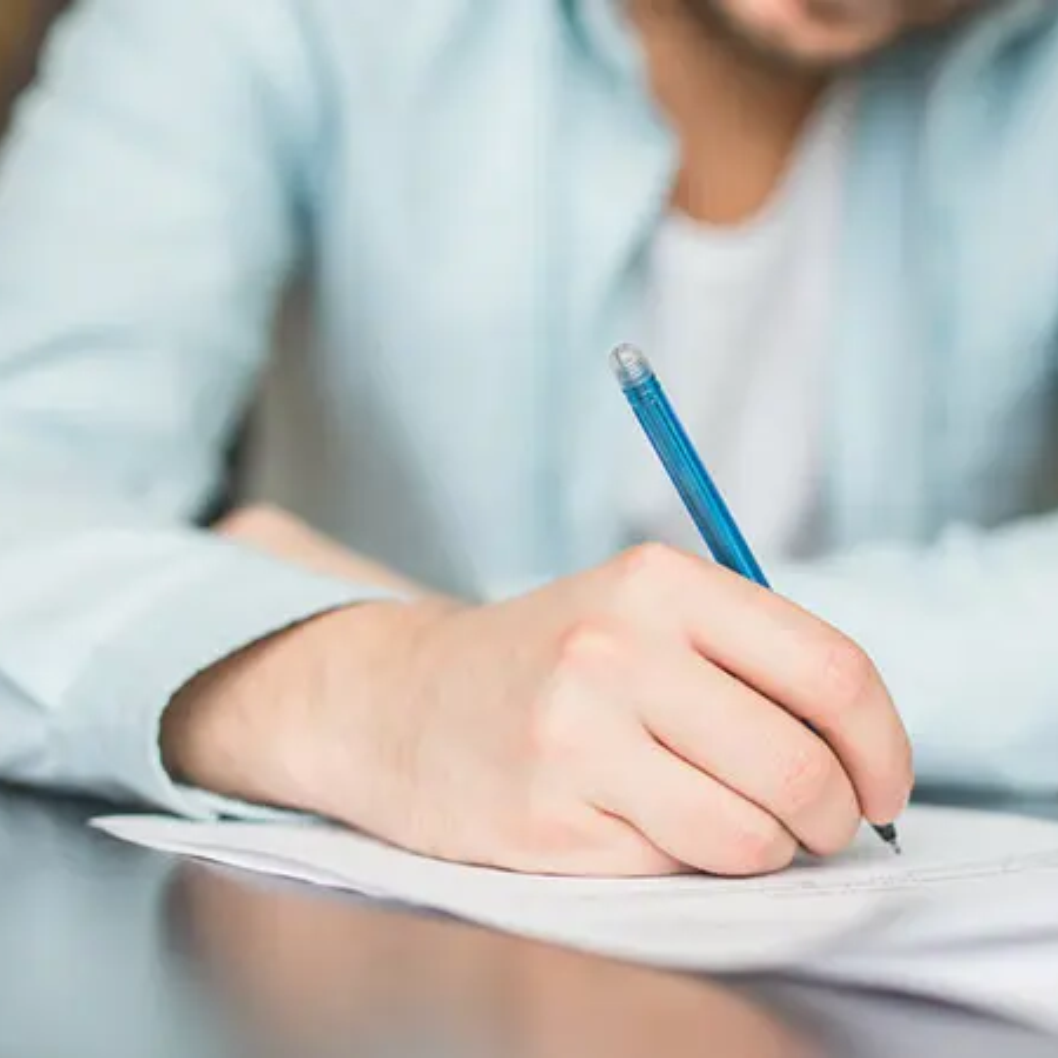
Between the point at <231, 257> and the white paper at <687, 904>, the one more in the foreground is the white paper at <687, 904>.
The estimated depth of the blue pen from the camera is 26.3 inches.
The point at <262, 715> appears at a camera distance of 28.2 inches.
